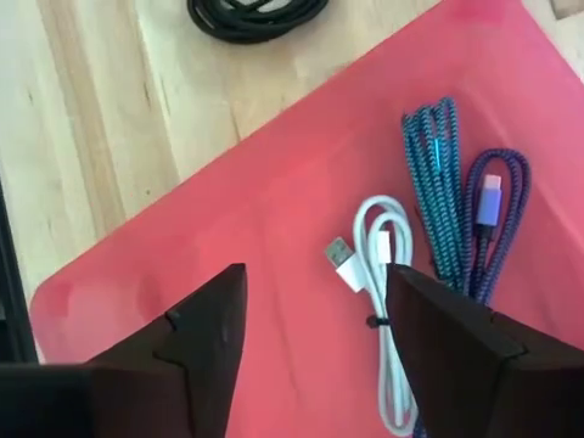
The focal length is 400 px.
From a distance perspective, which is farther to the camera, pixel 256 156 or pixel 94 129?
pixel 94 129

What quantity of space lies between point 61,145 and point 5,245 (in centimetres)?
8.5

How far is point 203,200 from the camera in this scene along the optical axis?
0.216 m

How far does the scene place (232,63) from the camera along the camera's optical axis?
0.241 metres

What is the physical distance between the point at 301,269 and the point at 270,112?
0.307 feet

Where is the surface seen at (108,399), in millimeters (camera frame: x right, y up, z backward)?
(-17, -16, -36)

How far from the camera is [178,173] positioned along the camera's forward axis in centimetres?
25.1

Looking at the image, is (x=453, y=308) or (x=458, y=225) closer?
(x=453, y=308)

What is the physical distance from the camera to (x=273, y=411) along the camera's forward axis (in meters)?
0.230

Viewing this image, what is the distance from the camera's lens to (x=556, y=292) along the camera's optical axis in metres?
0.194

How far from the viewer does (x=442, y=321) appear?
0.256 feet

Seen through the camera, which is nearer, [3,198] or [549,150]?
[549,150]

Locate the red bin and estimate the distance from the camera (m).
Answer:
(263, 231), 0.233 m

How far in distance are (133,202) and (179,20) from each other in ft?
0.398

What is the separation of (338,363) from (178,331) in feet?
0.561

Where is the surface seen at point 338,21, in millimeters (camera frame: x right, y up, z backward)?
(27, 113, -225)

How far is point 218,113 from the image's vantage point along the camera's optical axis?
24.3 cm

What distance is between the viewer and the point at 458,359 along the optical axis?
0.241 feet
